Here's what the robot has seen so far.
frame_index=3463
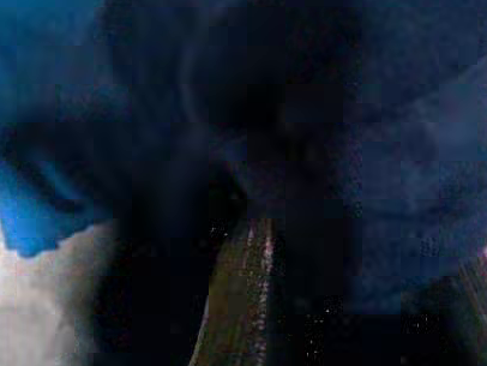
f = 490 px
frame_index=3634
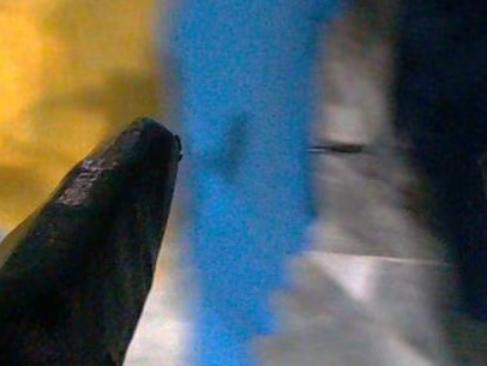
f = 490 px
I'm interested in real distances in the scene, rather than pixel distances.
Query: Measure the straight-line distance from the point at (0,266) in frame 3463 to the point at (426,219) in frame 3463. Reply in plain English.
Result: Around 0.992 meters, point to point.
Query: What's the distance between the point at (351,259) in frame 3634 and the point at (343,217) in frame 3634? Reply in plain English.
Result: They're about 0.089 meters apart.
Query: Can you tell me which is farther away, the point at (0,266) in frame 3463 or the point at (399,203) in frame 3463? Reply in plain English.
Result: The point at (0,266) in frame 3463 is more distant.
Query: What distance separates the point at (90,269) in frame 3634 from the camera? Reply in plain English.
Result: Somewhere near 0.067 meters.
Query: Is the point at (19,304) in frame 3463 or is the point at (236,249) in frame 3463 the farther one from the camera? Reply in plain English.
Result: Probably the point at (19,304) in frame 3463.
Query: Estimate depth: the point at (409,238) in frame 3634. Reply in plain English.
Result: It's roughly 0.900 meters from the lens.
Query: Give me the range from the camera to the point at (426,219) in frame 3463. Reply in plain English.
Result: 0.057 meters or so.
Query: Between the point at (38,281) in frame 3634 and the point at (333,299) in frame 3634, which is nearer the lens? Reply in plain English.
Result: Looks like the point at (38,281) in frame 3634.
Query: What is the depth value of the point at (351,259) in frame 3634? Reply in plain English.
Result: Close to 0.886 meters.
